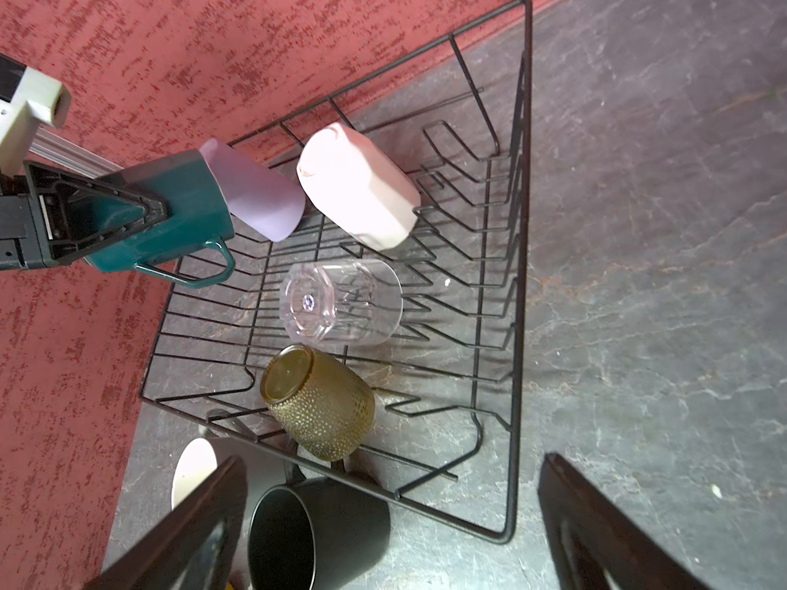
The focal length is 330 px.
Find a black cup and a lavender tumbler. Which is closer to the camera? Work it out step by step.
Black cup: at (319, 529), depth ≈ 24.7 cm
Lavender tumbler: at (263, 197), depth ≈ 43.5 cm
Compare the depths: 24.7 < 43.5
Answer: black cup
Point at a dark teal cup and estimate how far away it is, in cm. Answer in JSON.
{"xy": [195, 228], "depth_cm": 29.2}
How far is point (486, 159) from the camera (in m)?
0.35
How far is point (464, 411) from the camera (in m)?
0.30
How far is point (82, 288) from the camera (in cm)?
65.8
